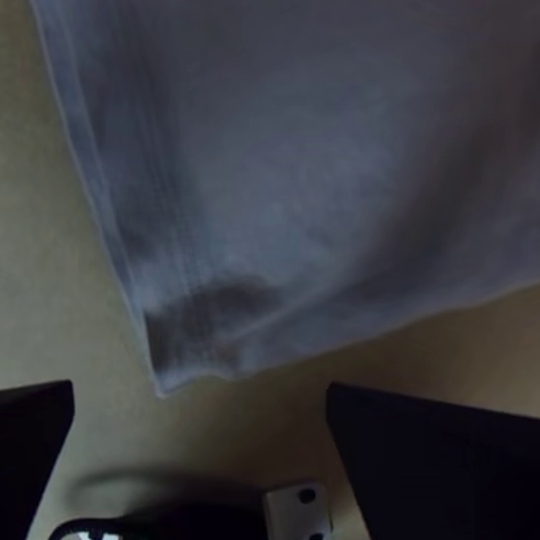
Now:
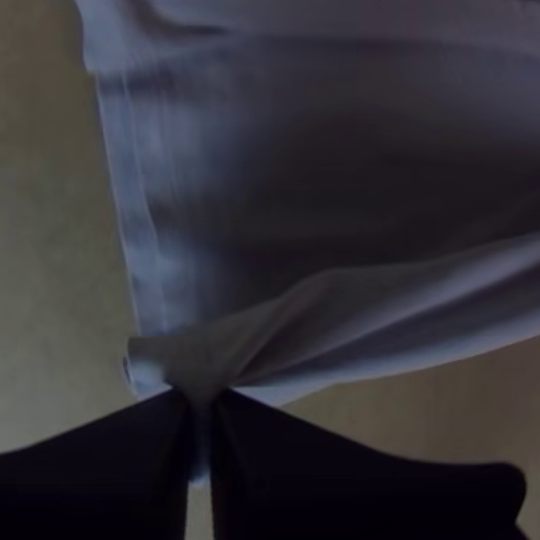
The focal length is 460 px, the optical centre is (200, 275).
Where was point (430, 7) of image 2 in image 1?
out of view
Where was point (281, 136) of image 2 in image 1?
out of view
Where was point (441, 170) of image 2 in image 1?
out of view
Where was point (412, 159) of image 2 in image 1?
out of view
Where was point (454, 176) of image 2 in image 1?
out of view
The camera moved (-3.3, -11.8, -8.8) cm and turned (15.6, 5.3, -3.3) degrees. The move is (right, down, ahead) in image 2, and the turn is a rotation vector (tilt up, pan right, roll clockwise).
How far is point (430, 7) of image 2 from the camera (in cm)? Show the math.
In image 1: out of view, so can't triangulate
Depth: about 17.7 cm
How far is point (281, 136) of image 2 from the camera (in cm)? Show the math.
In image 1: out of view, so can't triangulate
Depth: about 18.3 cm
